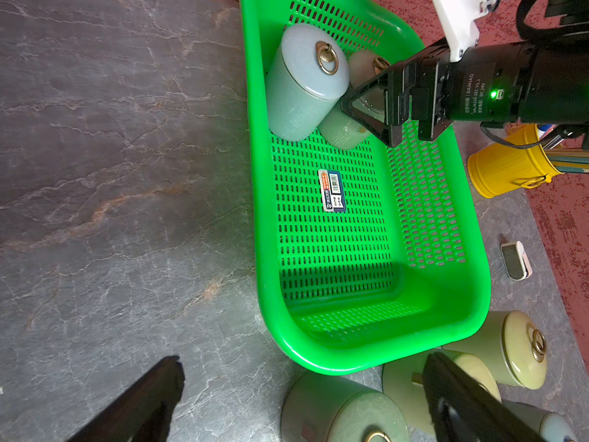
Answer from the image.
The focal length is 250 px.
- the green basket located at 257,195 lateral side relative to the gripper: left
- the greenish canister located at 342,130 lateral position vs fingertips (cm; use signs: + is right): +5.1
- Own-frame vertical fingertip shift toward the green basket located at 257,195: up
- the greenish canister located at 342,130 forward separation from fingertips along the tool axis (cm): 27.9
